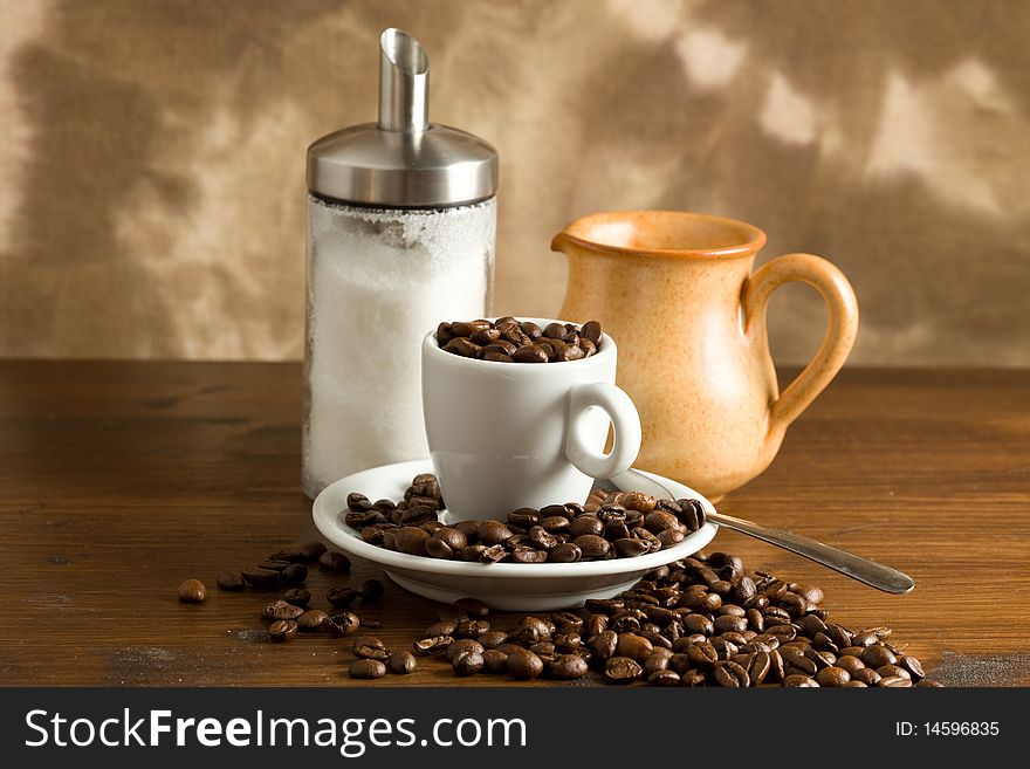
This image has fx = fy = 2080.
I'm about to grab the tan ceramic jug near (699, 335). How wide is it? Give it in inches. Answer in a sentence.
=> The span of the tan ceramic jug near (699, 335) from edge to edge is 4 inches.
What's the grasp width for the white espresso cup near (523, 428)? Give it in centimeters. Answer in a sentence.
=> To grasp the white espresso cup near (523, 428), the gripper must open about 6 centimeters.
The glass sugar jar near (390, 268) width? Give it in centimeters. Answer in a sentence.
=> The width across the glass sugar jar near (390, 268) works out to 6 centimeters.
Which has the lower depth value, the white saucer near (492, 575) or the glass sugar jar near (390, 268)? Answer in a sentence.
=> Looking at the white saucer near (492, 575) and the glass sugar jar near (390, 268), what sits nearer the lens is the white saucer.
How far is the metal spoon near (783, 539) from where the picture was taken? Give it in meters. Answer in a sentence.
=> Looking through the camera, the metal spoon near (783, 539) is about 0.65 meters away.
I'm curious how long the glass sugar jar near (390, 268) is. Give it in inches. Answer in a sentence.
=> At full length, the glass sugar jar near (390, 268) measures close to 6 inches.
